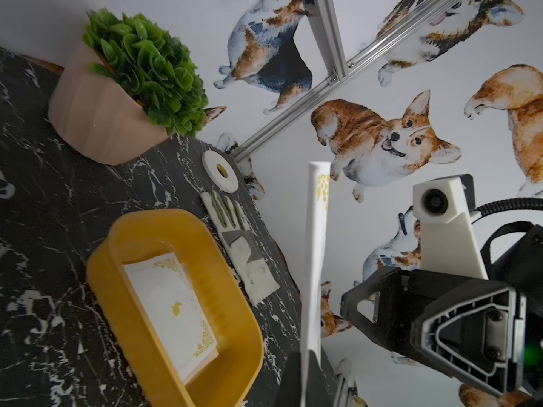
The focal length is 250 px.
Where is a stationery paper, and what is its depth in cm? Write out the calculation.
Location: (161, 283)
Endpoints: (149, 259), (203, 366)
Size in the image = sqrt((203 - 149)**2 + (366 - 259)**2) = 120 px
True size ~ 14.8 cm
Distance = focal length * true size / size in the image = 250 * 14.8 / 120 = 30.8 cm
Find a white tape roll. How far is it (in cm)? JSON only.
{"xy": [219, 168], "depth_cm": 67.0}
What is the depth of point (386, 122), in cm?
72.9
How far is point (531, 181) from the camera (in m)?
0.621
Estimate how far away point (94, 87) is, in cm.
28.3
